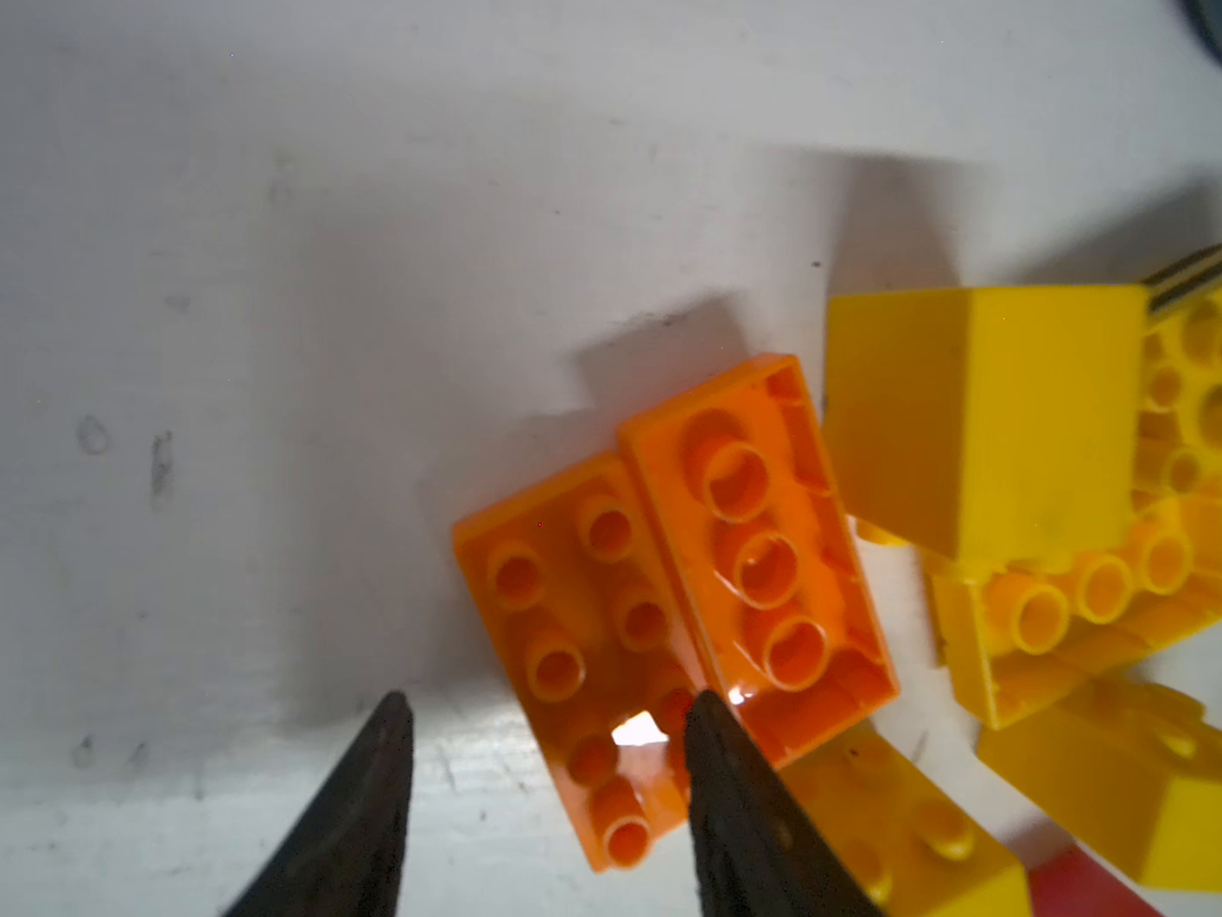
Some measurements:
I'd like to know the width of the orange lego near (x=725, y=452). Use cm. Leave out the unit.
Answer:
3.2
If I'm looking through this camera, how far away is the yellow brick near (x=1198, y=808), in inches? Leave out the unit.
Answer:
4.0
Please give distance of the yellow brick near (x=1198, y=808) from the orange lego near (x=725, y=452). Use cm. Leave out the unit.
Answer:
10.3
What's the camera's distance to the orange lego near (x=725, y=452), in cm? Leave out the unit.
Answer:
9.7
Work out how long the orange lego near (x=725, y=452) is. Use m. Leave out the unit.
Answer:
0.065
